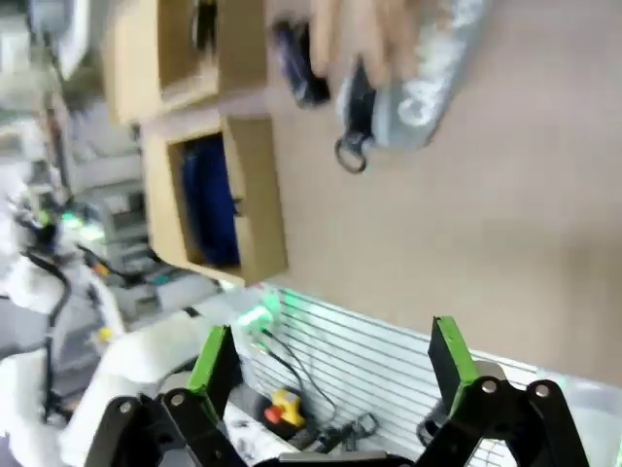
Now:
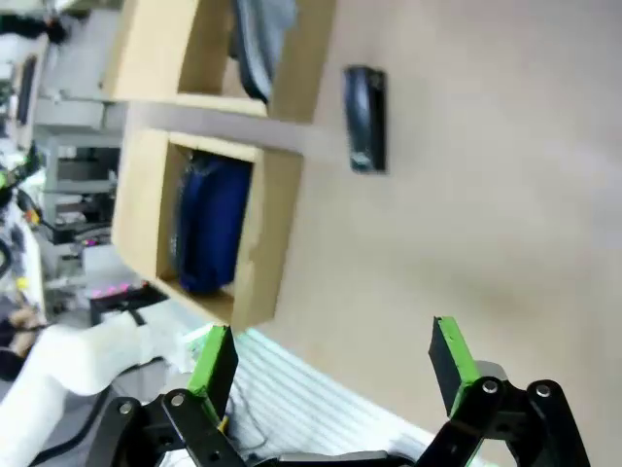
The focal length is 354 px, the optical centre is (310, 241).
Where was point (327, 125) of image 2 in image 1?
[278, 83]
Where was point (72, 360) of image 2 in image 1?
[132, 357]
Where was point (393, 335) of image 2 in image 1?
[384, 245]
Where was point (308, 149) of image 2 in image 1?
[271, 108]
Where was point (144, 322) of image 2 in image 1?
[198, 313]
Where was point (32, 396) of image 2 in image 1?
[102, 397]
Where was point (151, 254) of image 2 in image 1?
[178, 243]
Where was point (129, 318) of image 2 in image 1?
[184, 313]
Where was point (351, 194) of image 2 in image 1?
[311, 130]
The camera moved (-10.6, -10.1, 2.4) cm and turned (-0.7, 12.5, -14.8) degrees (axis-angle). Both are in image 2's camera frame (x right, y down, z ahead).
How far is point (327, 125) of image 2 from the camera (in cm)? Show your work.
In image 1: (278, 83)
Lens distortion: too large to triangulate
Depth ~ 42.4 cm
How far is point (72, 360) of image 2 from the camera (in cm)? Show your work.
In image 1: (132, 357)
Lens distortion: too large to triangulate
Depth ~ 50.2 cm
